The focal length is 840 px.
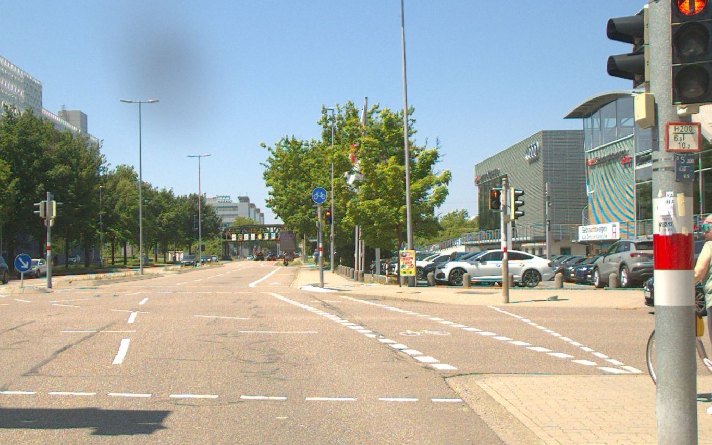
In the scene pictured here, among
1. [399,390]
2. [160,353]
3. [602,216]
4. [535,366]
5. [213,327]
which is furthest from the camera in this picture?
[602,216]

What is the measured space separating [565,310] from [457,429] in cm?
1331

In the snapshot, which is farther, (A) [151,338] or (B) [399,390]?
(A) [151,338]

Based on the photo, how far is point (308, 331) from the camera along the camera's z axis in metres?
14.7

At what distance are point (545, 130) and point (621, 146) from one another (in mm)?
19010

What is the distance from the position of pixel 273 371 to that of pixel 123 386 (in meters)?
1.90

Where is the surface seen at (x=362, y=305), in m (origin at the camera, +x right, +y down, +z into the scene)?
(0.16, 2.02, 21.55)

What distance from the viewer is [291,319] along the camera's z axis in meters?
17.3

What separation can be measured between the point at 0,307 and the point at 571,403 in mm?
17529

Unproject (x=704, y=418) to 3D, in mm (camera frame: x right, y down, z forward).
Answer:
(3061, 1641, 7495)

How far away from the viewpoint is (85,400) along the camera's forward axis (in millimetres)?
8076

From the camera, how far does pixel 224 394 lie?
8523 mm

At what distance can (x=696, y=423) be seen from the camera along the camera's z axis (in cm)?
730

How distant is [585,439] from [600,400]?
5.56 feet

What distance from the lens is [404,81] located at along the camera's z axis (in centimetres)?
3046

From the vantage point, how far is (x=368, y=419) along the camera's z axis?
7400mm

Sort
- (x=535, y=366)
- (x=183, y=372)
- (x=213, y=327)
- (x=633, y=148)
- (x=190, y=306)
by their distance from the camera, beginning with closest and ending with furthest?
(x=183, y=372) → (x=535, y=366) → (x=213, y=327) → (x=190, y=306) → (x=633, y=148)

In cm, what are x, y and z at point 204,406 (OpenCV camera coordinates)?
(-143, 165, 783)

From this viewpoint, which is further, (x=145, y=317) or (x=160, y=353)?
(x=145, y=317)

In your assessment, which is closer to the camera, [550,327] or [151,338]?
[151,338]

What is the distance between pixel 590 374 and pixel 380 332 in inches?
203

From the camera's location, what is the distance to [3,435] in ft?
21.1

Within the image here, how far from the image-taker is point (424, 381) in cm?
944
